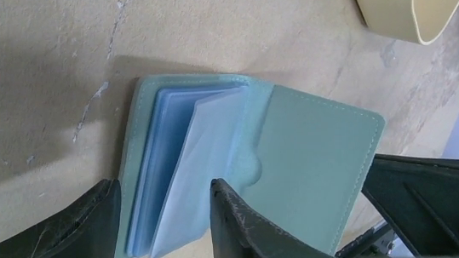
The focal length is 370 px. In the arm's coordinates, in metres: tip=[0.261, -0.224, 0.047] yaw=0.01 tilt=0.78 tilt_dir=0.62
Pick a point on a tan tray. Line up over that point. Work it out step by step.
Tan tray: pixel (404, 10)
Going straight down, the gripper lands at: (115, 151)
Error right in the picture ≈ 0.191 m
Error up in the picture ≈ 0.057 m
Picture right, in the arm's axes = (cos(yaw), sin(yaw)) = (cos(0.01), sin(0.01)) = (1.000, 0.010)
Picture up, in the arm's axes = (-sin(yaw), cos(yaw)) = (-0.010, 1.000)
Move = error right * picture right + error up * picture up = 0.191 * (1.000, 0.010) + 0.057 * (-0.010, 1.000) = (0.190, 0.059) m
New position = tip + move = (0.261, -0.224) + (0.190, 0.059) = (0.451, -0.165) m
Distance to move = sqrt(0.190^2 + 0.059^2) = 0.199 m
Already lined up (within 0.02 m)? 0.199 >= 0.02, so no
